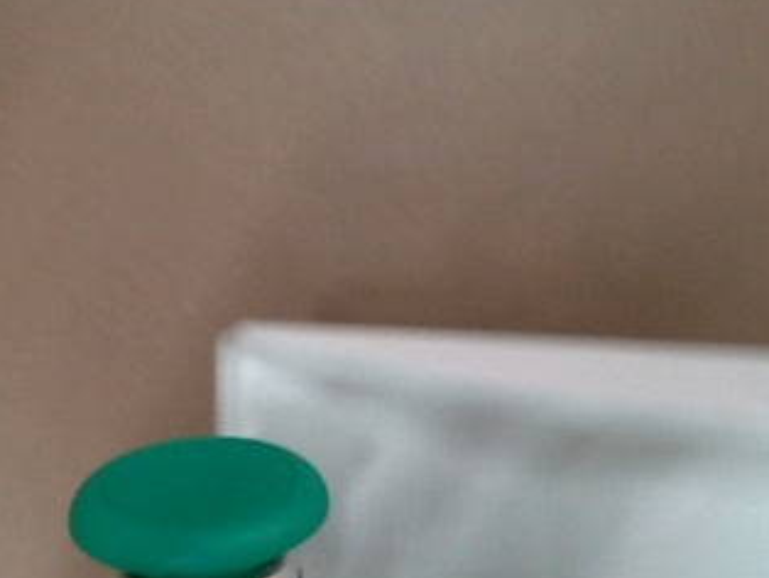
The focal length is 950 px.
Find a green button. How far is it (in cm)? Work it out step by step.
Position in the image: (192, 513)
Opposite edges: (69, 516), (324, 516)
Size in the image = 324 - 69 = 255 px
Physical size ≈ 3.7 cm
Distance from the camera = focal length * physical size / size in the image = 950 * 3.7 / 255 = 13.8 cm
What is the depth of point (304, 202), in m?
0.269
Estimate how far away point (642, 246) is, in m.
0.262
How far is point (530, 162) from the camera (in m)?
0.260
